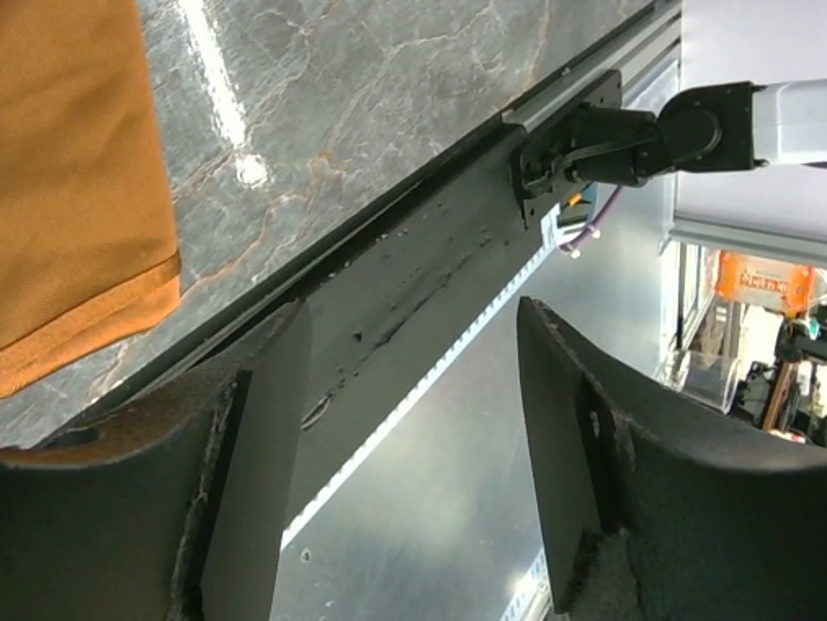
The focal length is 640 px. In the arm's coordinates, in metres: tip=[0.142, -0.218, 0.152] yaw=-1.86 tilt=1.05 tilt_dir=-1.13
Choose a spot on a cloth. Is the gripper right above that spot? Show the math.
Cloth: at (30, 216)
Going straight down, the gripper lands at: (125, 227)
Offset right in the picture ≈ -0.031 m
Offset up in the picture ≈ 0.010 m
Picture right, in the arm's axes = (cos(yaw), sin(yaw)) = (cos(-1.86), sin(-1.86)) = (-0.285, -0.958)
Picture up, in the arm's axes = (-sin(yaw), cos(yaw)) = (0.958, -0.285)
Move = offset right * picture right + offset up * picture up = -0.031 * (-0.285, -0.958) + 0.010 * (0.958, -0.285) = (0.018, 0.027) m
New position = tip + move = (0.142, -0.218) + (0.018, 0.027) = (0.160, -0.191) m
Length of the move = sqrt(0.018^2 + 0.027^2) = 0.032 m
Lined up (within 0.02 m)? 0.032 >= 0.02, so no
